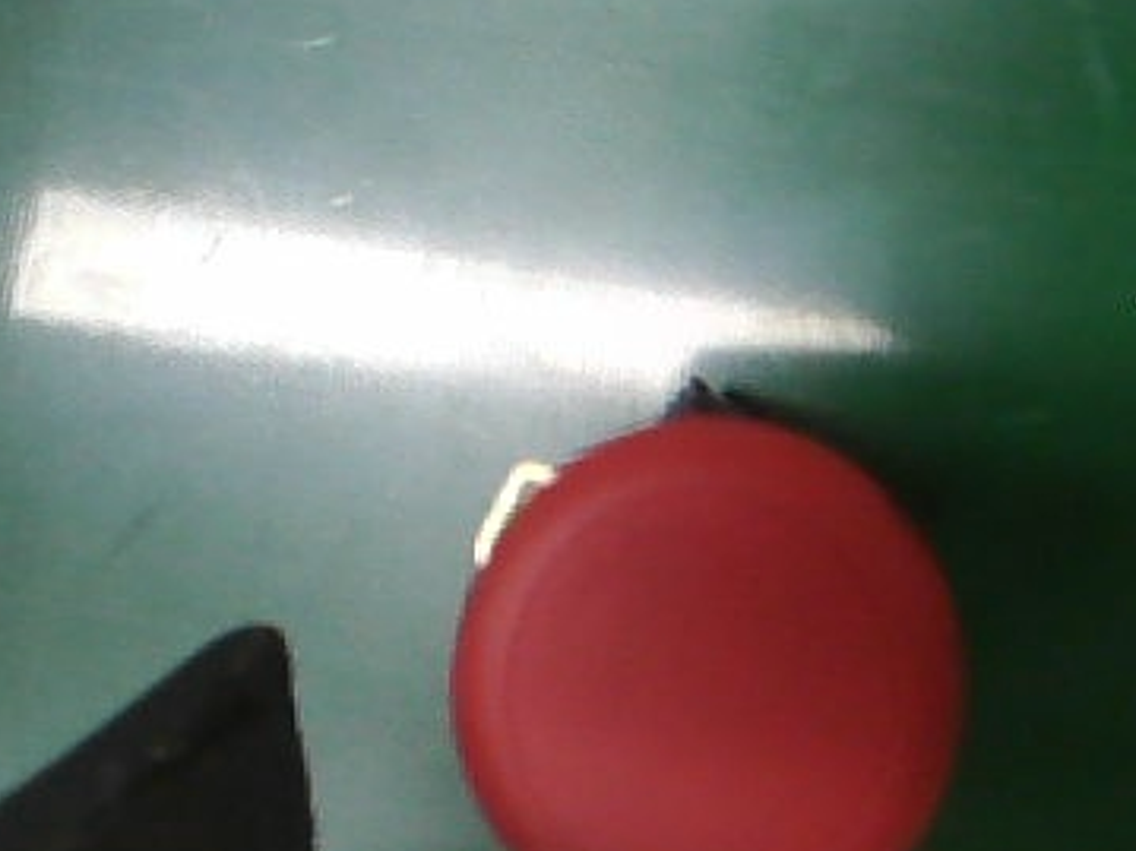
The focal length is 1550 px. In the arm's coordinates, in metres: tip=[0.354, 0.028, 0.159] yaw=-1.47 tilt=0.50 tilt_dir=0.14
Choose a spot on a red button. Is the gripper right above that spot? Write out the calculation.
Red button: pixel (707, 672)
Going straight down, the gripper lands at: (842, 714)
Offset right in the image ≈ -0.011 m
Offset up in the image ≈ 0.004 m
Image right, in the arm's axes = (cos(yaw), sin(yaw)) = (cos(-1.47), sin(-1.47)) = (0.101, -0.995)
Image up, in the arm's axes = (-sin(yaw), cos(yaw)) = (0.995, 0.101)
Move = offset right × image right + offset up × image up = -0.011 × (0.101, -0.995) + 0.004 × (0.995, 0.101) = (0.003, 0.011) m
New position = tip + move = (0.354, 0.028) + (0.003, 0.011) = (0.357, 0.039) m
Length of the move = √(0.003² + 0.011²) = 0.011 m
Lined up (within 0.02 m)? 0.011 < 0.02, so yes
